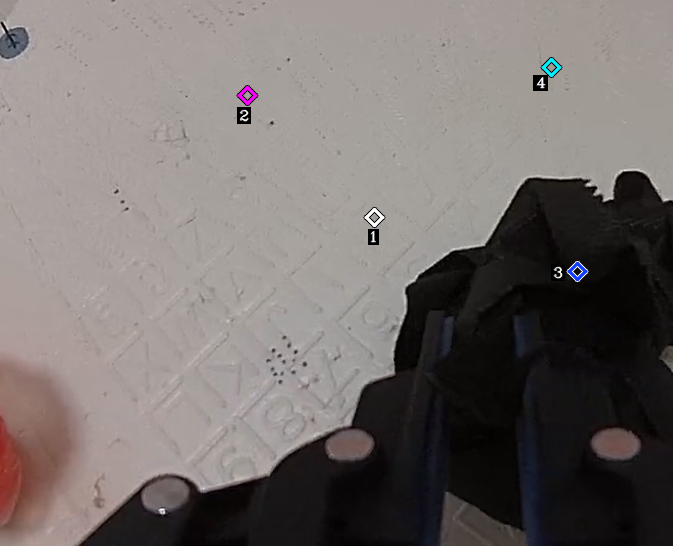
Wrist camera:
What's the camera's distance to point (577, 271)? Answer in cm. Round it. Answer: approx. 13 cm
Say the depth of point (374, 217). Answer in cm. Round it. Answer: approx. 23 cm
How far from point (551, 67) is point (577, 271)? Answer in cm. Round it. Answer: approx. 17 cm
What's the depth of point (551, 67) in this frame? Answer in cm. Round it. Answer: approx. 25 cm
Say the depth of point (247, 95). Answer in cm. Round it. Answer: approx. 27 cm
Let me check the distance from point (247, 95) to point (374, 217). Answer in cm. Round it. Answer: approx. 9 cm
